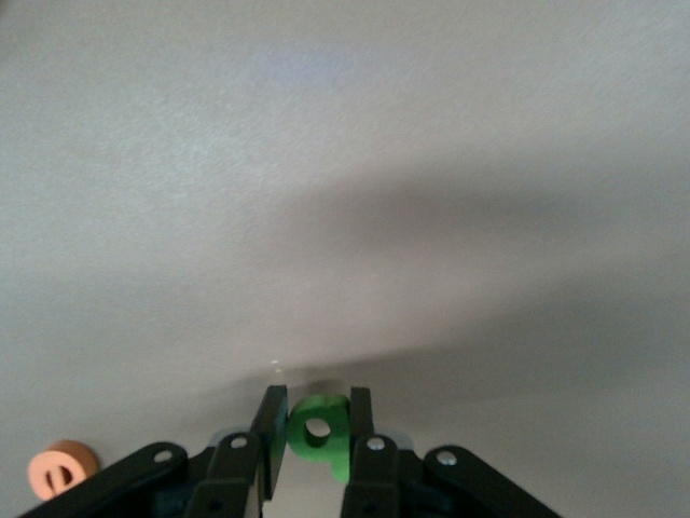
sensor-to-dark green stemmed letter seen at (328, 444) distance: 15.4 cm
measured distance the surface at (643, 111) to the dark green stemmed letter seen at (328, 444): 16.7 cm
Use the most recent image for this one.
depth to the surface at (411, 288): 16.6 cm
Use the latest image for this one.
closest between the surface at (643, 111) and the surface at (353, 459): The surface at (353, 459)
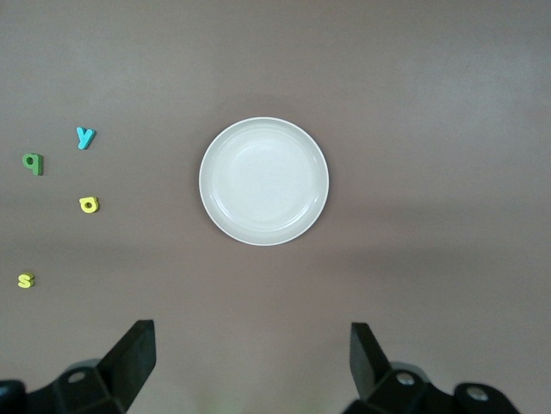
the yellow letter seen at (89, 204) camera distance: 53.9 cm
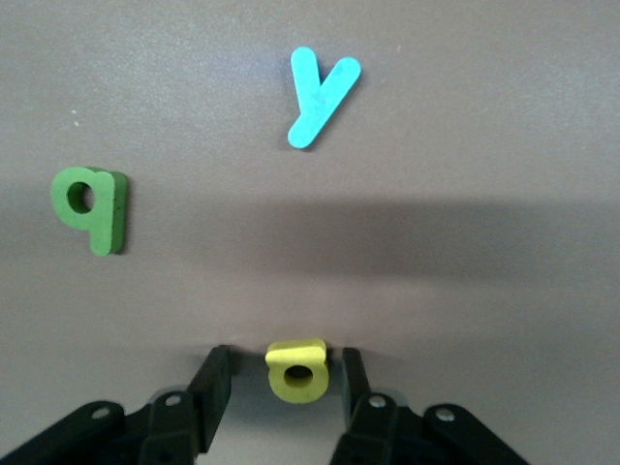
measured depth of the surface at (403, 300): 14.8 cm
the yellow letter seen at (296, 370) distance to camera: 15.6 cm
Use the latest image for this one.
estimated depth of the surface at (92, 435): 9.9 cm
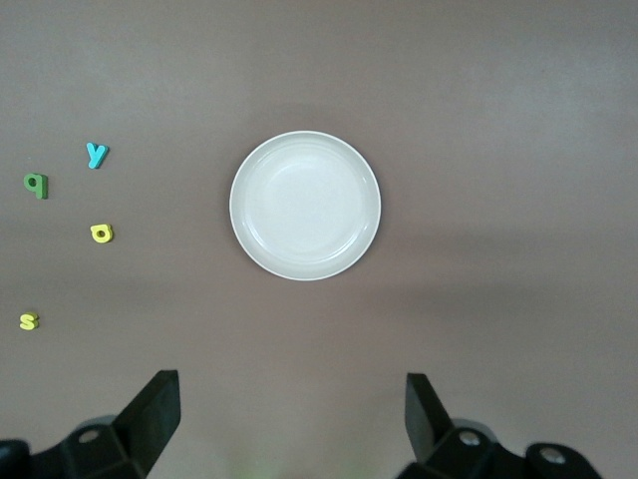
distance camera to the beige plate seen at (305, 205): 52.6 cm
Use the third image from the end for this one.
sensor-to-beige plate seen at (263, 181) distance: 53.0 cm
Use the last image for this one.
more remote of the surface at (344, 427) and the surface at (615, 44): The surface at (344, 427)
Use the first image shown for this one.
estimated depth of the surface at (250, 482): 9.8 cm
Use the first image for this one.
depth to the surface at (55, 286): 17.2 cm
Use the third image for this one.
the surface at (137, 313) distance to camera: 15.4 cm
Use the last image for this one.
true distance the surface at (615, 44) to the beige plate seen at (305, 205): 44.6 cm
